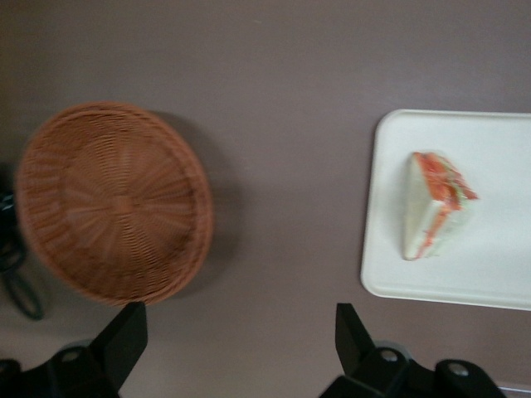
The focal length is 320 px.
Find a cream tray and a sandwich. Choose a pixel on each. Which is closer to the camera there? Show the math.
Cream tray: pixel (489, 141), depth ≈ 41.9 cm
Sandwich: pixel (436, 204), depth ≈ 34.8 cm
Depths: 34.8 < 41.9
Closer to the camera: sandwich
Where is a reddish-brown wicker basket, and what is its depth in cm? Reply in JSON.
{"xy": [112, 199], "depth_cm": 48.8}
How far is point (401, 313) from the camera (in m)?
0.48
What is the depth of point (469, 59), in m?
0.40
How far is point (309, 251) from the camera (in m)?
0.48
